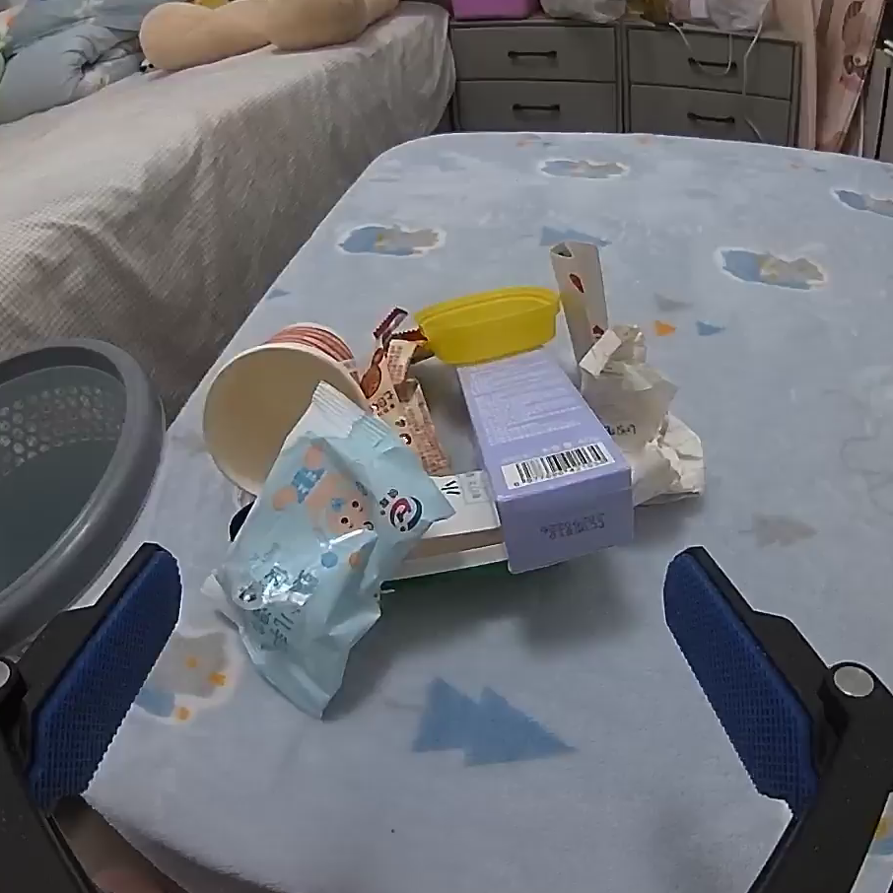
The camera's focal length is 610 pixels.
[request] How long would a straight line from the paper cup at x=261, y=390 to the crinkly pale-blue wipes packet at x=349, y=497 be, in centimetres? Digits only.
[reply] 6.4
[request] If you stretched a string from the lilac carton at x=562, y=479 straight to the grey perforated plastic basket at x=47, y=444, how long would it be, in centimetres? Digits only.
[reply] 44.0
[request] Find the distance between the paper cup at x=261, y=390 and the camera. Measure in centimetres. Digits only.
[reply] 24.2
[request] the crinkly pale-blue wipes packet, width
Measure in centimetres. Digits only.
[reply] 5.3
